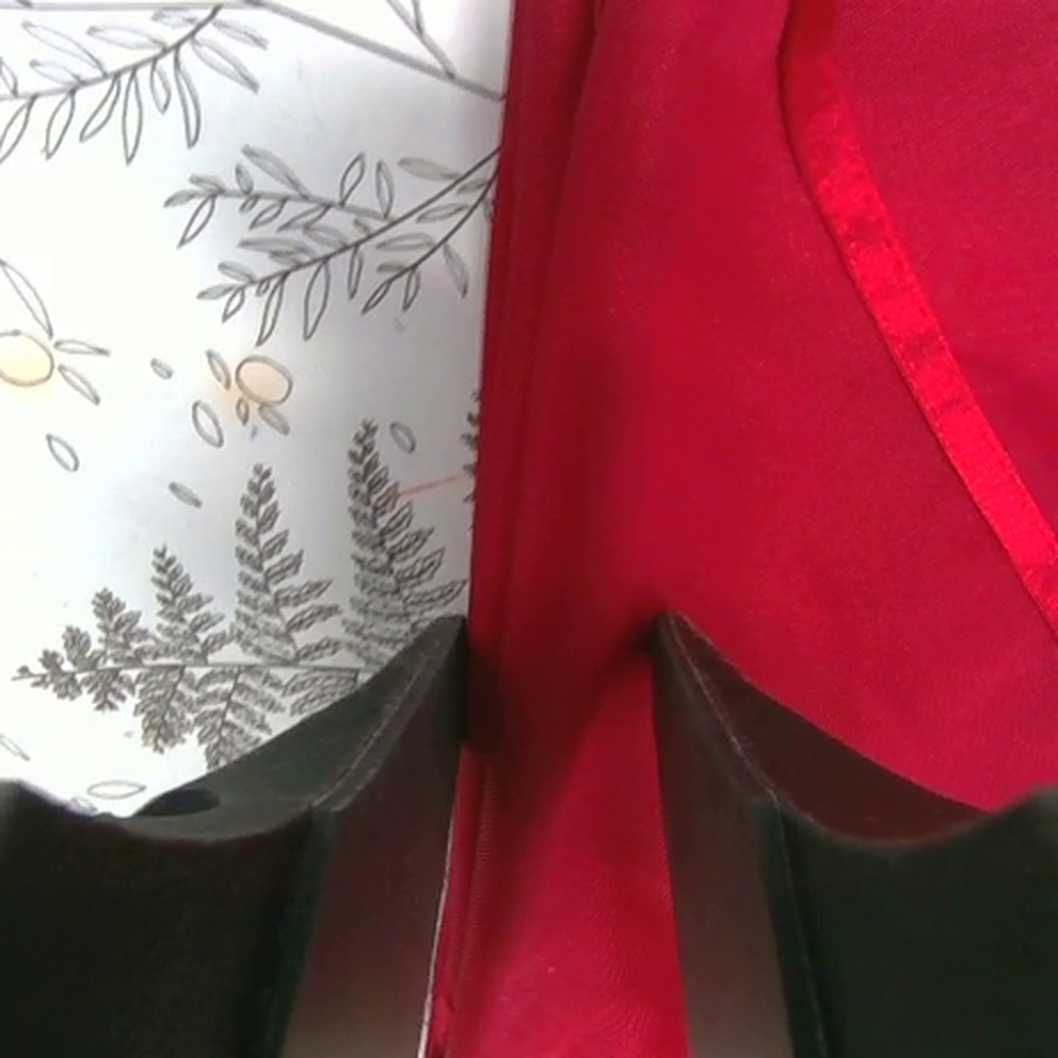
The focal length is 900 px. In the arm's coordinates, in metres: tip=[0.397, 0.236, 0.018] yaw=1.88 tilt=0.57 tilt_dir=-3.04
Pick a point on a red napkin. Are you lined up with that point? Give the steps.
Red napkin: at (892, 366)
Going straight down, the gripper lands at: (556, 635)
Gap right in the image ≈ 0.054 m
Gap up in the image ≈ 0.044 m
Image right, in the arm's axes = (cos(yaw), sin(yaw)) = (cos(1.88), sin(1.88)) = (-0.304, 0.953)
Image up, in the arm's axes = (-sin(yaw), cos(yaw)) = (-0.953, -0.304)
Move = gap right × image right + gap up × image up = 0.054 × (-0.304, 0.953) + 0.044 × (-0.953, -0.304) = (-0.058, 0.038) m
New position = tip + move = (0.397, 0.236) + (-0.058, 0.038) = (0.339, 0.274) m
Length of the move = √((-0.058)² + 0.038²) = 0.069 m
Lined up (within 0.02 m)? 0.069 ≥ 0.02, so no
